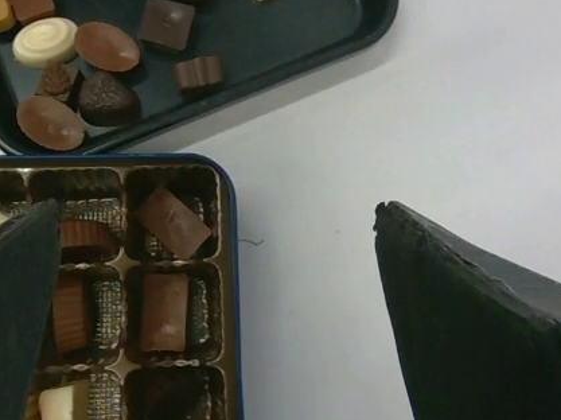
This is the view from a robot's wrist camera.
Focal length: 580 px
How wide should I open the fingers to get around the chocolate at (104, 43) (centimeters)? Number only.
Answer:
2.5
Distance from the chocolate at (104, 43) to the dark tray at (273, 37) (centimeters)? Number only.
Answer:
9.8
Could you estimate how far the chocolate at (104, 43) is from the camera (centimeters)? Number only.
Answer:
31.2
